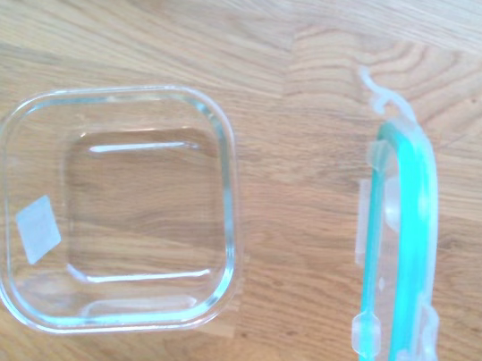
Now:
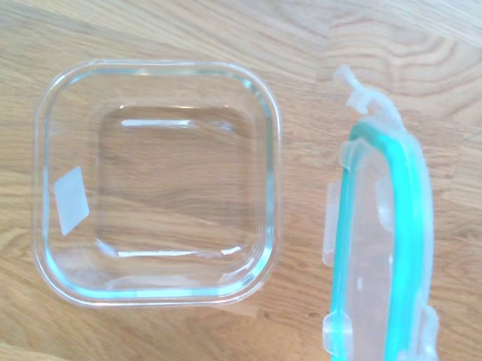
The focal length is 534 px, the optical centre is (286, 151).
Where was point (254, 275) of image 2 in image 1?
[217, 296]
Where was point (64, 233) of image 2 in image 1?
[31, 261]
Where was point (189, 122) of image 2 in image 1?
[155, 145]
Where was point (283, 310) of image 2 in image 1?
[259, 333]
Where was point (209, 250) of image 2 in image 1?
[182, 272]
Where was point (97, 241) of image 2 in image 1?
[68, 268]
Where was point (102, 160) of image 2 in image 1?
[72, 188]
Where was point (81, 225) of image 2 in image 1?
[53, 252]
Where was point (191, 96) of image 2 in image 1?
[157, 118]
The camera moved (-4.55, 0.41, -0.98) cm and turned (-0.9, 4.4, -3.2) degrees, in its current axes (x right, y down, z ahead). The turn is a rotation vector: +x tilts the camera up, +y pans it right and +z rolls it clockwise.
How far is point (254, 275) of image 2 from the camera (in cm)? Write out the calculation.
Match in image 1: (217, 296)
Lens distortion: small
Without the rotation = (217, 296) rotated by (0.9, -4.4, 3.2) degrees = (167, 284)
Shift in x = 167 − 254 = -87 px
Pixels from centre = 167 − 286 = -119 px
Depth = (focal length × move right − pixels from centre × move ahead) / shift = (534 × (-4.55) − (-119) × (-0.98)) / (-87) = (-2429.7 − 116.62) / (-87) = -2546.32 / (-87) = 29.3 cm
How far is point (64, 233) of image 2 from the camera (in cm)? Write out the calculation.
Match in image 1: (31, 261)
Lens distortion: small
Without the rotation = (31, 261) rotated by (0.9, -4.4, 3.2) degrees = (-26, 241)
Shift in x = -26 − 64 = -90 px
Pixels from centre = -26 − 286 = -312 px
Depth = (focal length × move right − pixels from centre × move ahead) / shift = (534 × (-4.55) − (-312) × (-0.98)) / (-90) = (-2429.7 − 305.76) / (-90) = -2735.46 / (-90) = 30.4 cm
